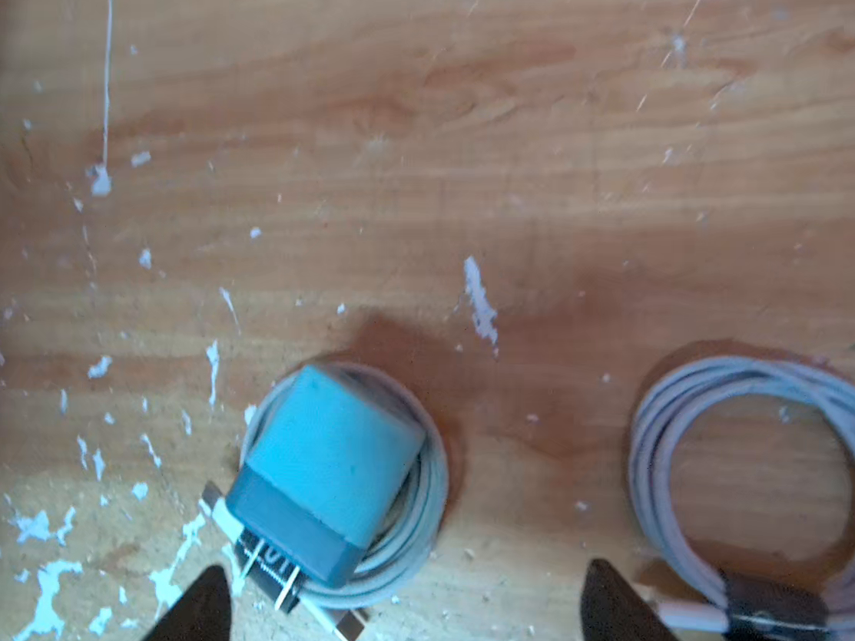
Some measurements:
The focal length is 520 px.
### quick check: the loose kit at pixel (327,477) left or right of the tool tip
Left.

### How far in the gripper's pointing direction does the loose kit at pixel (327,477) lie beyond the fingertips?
4.3 centimeters.

